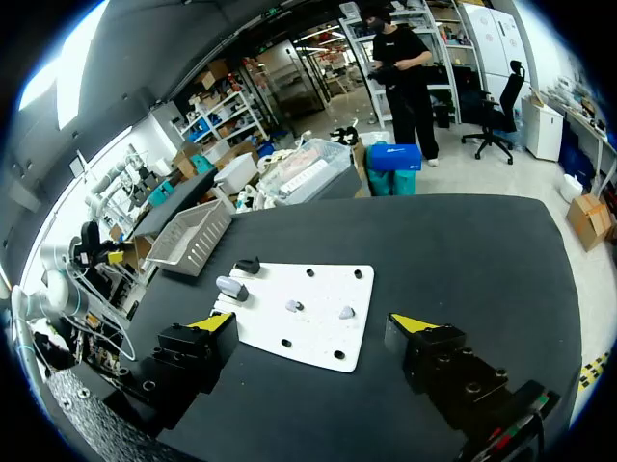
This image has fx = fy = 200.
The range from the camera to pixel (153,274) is 2.35 m.
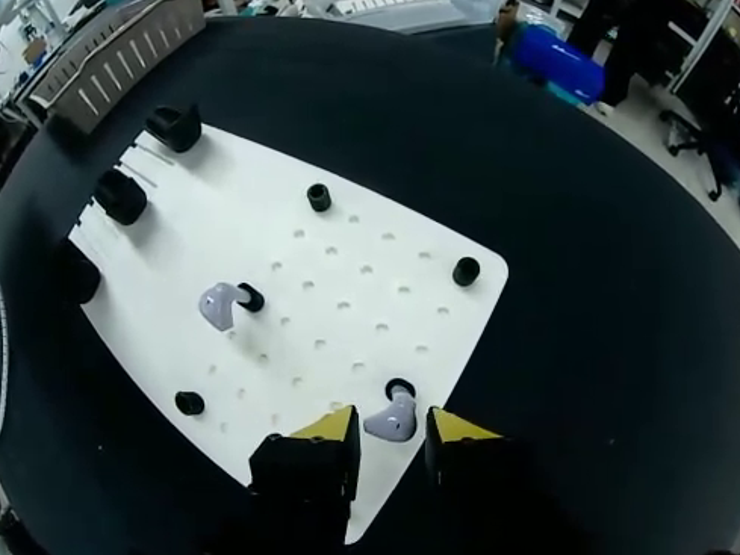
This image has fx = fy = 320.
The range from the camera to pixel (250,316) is 0.14 m.
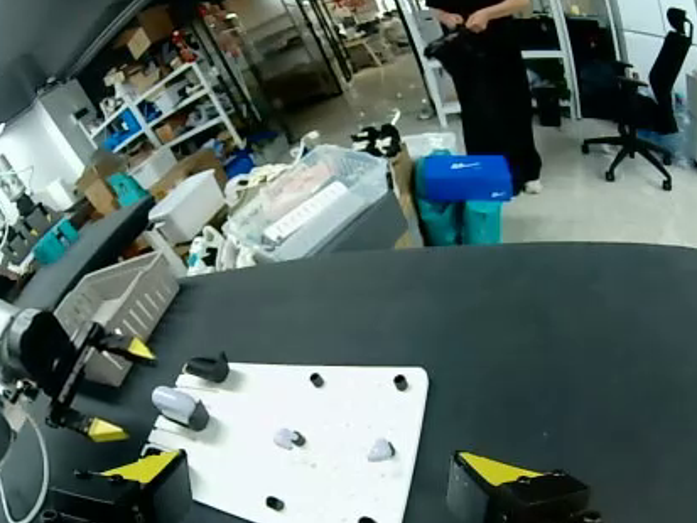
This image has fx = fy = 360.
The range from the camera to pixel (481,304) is 0.33 m.
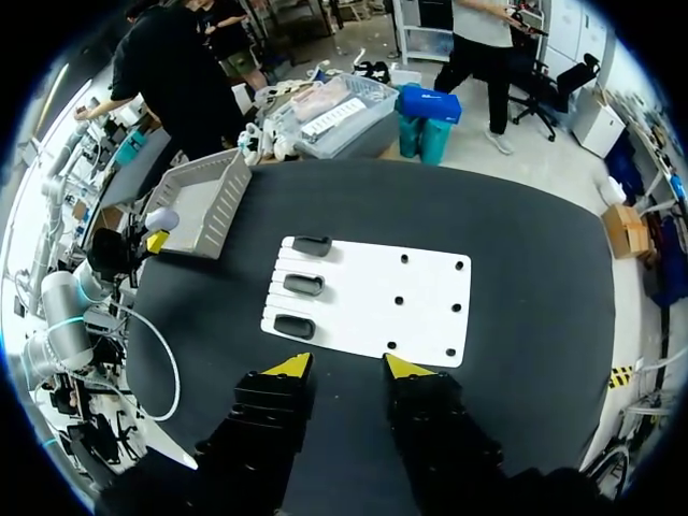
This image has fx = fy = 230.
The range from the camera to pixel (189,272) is 0.41 m.
